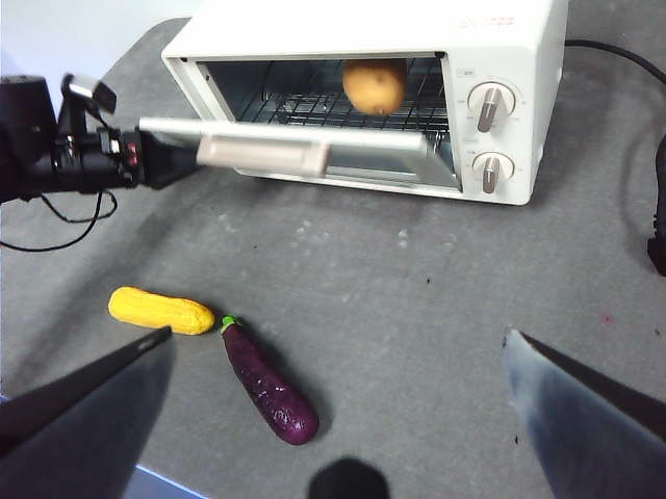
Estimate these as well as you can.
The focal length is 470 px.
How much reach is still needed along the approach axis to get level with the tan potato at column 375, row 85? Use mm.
329 millimetres
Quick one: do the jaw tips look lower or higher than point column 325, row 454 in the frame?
Higher
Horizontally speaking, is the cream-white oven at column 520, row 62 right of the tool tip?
Yep
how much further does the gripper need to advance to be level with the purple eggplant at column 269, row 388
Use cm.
22.3 centimetres
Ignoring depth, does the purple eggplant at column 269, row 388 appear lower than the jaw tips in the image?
Yep
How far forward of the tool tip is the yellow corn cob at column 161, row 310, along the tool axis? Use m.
0.327 metres
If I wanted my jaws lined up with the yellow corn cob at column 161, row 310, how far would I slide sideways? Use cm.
Left: 19.0 centimetres
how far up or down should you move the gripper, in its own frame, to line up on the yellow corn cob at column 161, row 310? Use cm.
Down: 17.0 centimetres
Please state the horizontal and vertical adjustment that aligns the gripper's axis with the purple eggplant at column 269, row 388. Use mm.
Left: 63 millimetres, then down: 191 millimetres
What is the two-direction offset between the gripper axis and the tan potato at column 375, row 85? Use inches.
Right: 1.2 inches, then up: 2.2 inches
